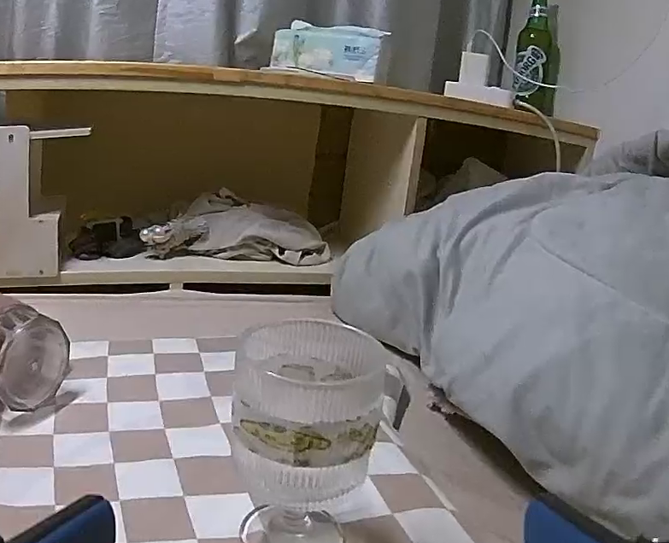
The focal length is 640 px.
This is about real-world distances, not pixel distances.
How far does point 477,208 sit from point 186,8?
654 mm

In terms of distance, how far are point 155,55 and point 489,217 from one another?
66.8 centimetres

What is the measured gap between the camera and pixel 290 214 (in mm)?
1038

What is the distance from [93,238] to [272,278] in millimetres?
267

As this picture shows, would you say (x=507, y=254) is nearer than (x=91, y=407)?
No

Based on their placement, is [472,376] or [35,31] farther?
[35,31]

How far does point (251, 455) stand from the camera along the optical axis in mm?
289

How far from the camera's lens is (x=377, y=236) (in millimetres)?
832

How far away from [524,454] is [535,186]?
1.147ft

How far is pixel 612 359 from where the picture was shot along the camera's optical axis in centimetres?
48.8

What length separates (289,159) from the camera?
114.0cm

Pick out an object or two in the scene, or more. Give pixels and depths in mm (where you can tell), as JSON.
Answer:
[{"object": "low wooden shelf", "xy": [139, 84], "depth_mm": 768}, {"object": "green bottle", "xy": [537, 49], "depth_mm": 1105}, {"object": "ribbed glass goblet", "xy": [302, 433]}]

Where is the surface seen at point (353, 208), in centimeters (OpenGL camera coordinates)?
(3.4, 11.3, -113.7)

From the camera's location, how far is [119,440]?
40.6 cm

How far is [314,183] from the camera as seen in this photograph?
1.172 meters

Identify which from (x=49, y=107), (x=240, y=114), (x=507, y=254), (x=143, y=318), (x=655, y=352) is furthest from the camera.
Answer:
(x=240, y=114)

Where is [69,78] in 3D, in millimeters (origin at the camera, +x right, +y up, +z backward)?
(-330, 251, -730)

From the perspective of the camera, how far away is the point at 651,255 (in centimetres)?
55.5
